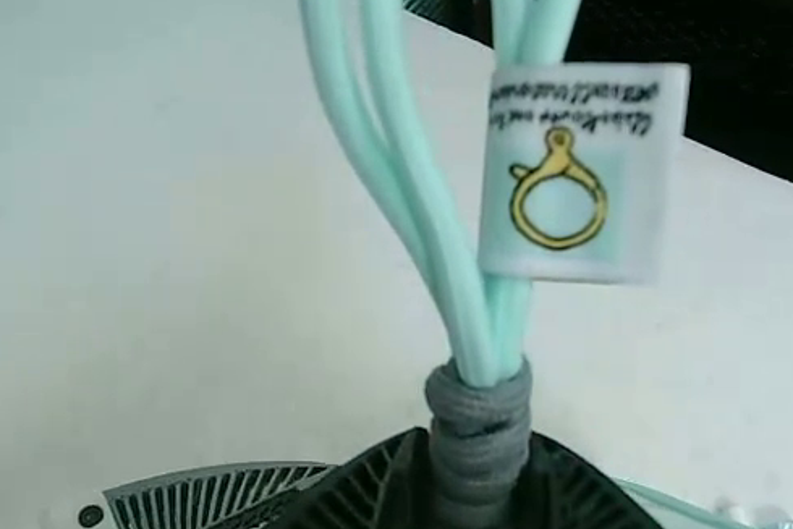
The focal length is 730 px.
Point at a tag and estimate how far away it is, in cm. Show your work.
Pixel: (583, 133)
Edge pixels: (576, 281), (590, 63)
Apparent size = √((590 − 576)² + (281 − 63)²) = 218 px
Actual size ≈ 3.0 cm
Depth = focal length × actual size ÷ apparent size = 730 × 3.0 ÷ 218 = 10.0 cm
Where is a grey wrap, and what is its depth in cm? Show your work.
Pixel: (483, 424)
Edge pixels: (431, 462), (520, 468)
Apparent size = √((520 − 431)² + (468 − 462)²) = 89 px
Actual size ≈ 1.5 cm
Depth = focal length × actual size ÷ apparent size = 730 × 1.5 ÷ 89 = 12.3 cm
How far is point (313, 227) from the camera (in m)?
0.42
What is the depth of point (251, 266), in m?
0.41
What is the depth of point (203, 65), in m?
0.46
